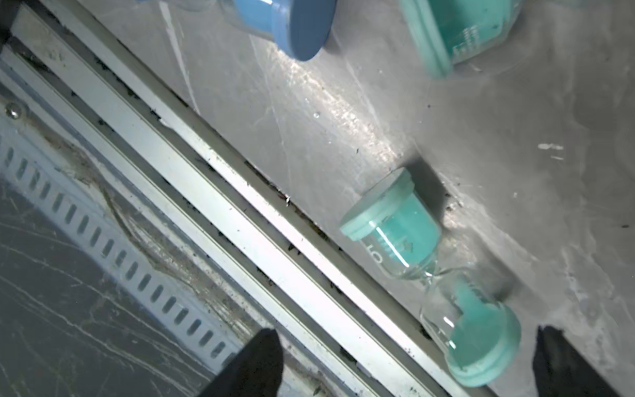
What is the true 3D distance from point (398, 38) to point (122, 199), in inches?
Answer:
It comes to 8.2 inches.
Is point (122, 199) out past 23 inches from the camera?
Answer:
No.
Estimate depth: point (358, 247). Measure in inches.
Answer:
It's 8.4 inches away.
How far into the scene is point (149, 241), counting from the camera, in inches?
Answer:
Somewhere near 10.6 inches.
Based on this photo, what's the distance between point (423, 217) and point (225, 75), in inches?
Answer:
Best guess: 5.3 inches.
In this image, which is closer: point (225, 75) or point (398, 38)?
Answer:
Point (398, 38) is the nearer one.
Give me the depth of point (423, 217). Measure in inches.
Answer:
Around 6.5 inches.
